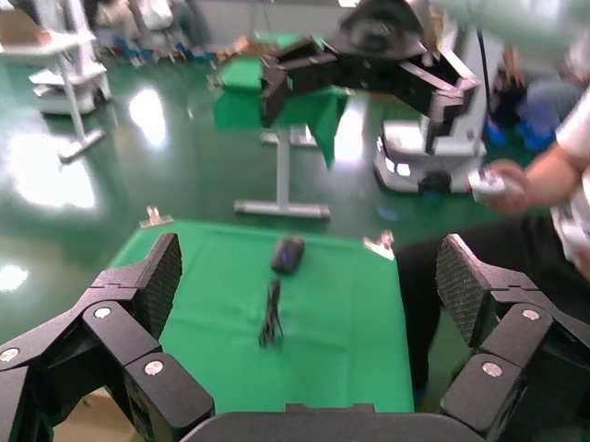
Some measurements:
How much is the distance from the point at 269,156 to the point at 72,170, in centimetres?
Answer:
~106.4 centimetres.
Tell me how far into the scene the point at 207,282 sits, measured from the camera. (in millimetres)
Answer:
~658 millimetres.
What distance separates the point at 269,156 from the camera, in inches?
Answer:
~90.8 inches.
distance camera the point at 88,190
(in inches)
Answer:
~78.2 inches.
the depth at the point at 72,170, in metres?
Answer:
~2.096 metres.
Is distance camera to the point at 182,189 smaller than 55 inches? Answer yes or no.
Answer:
No.
